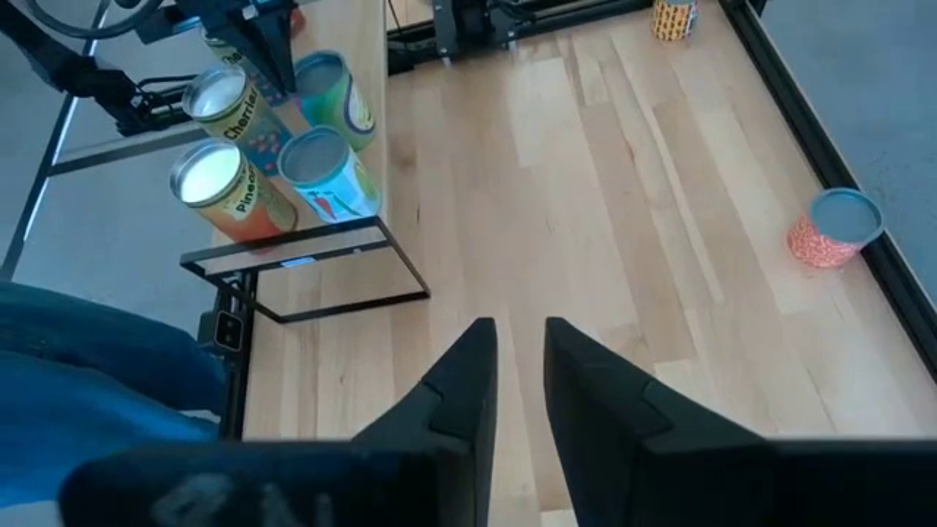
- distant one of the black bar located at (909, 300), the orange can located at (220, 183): black bar
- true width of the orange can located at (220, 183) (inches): 2.3
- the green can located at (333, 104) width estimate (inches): 2.2
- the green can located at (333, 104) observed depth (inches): 17.8
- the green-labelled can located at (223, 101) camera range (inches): 17.4
